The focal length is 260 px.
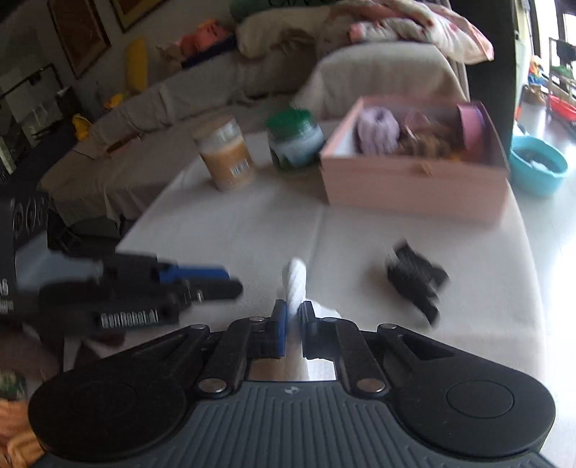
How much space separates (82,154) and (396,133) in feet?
7.63

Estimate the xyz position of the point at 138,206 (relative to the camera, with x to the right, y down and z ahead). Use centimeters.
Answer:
(-62.2, -14.7, 96.2)

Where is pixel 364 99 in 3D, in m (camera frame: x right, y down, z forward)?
(0.116, -0.229, 0.375)

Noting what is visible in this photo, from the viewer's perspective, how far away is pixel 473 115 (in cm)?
26.8

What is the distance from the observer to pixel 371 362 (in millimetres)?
64

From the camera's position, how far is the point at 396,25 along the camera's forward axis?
416mm

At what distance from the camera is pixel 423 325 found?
0.19m

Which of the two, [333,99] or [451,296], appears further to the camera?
[333,99]

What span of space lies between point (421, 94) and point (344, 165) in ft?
0.86

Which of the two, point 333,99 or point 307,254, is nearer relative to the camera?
point 307,254

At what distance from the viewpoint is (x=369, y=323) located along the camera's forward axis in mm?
211

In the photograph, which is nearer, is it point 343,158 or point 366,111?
point 343,158

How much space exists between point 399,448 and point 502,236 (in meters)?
0.27

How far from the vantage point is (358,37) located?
0.47 m

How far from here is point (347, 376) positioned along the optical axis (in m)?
0.06

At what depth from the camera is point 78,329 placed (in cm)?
10.3

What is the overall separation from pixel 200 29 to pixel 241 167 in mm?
1230

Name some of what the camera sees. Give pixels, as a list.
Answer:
- white cloth (296,284)
